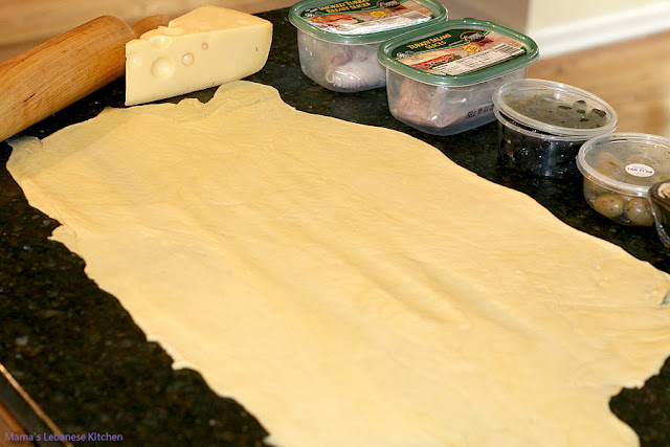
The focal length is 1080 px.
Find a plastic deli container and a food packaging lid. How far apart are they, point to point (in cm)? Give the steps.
Plastic deli container: at (452, 73), depth ~ 102.9 cm
Food packaging lid: at (458, 52), depth ~ 107.4 cm
Difference across the image ~ 2.9 cm
Depth difference = 107.4 - 102.9 = 4.5 cm
Straight-line distance = sqrt(difference across the image**2 + depth difference**2) = sqrt(2.9**2 + 4.5**2) = 5.4 cm
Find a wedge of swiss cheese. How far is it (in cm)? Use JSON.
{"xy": [195, 53], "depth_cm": 110.5}
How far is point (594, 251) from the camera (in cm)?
90.9
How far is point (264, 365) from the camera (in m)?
0.805
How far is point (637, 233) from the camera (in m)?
0.937
